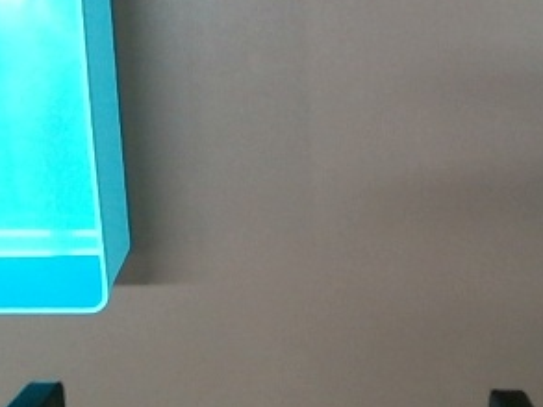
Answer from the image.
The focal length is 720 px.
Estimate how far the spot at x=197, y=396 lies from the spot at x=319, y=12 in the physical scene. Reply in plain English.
Just about 364 millimeters.

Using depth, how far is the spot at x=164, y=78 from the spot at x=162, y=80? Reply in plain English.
Around 2 millimeters.

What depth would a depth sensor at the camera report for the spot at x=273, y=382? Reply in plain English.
Roughly 667 millimeters from the viewpoint.

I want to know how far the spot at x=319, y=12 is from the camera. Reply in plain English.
Looks like 575 millimeters.

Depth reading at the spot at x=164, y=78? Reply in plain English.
Depth: 599 millimeters.

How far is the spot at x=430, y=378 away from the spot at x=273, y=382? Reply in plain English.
Roughly 143 millimeters.

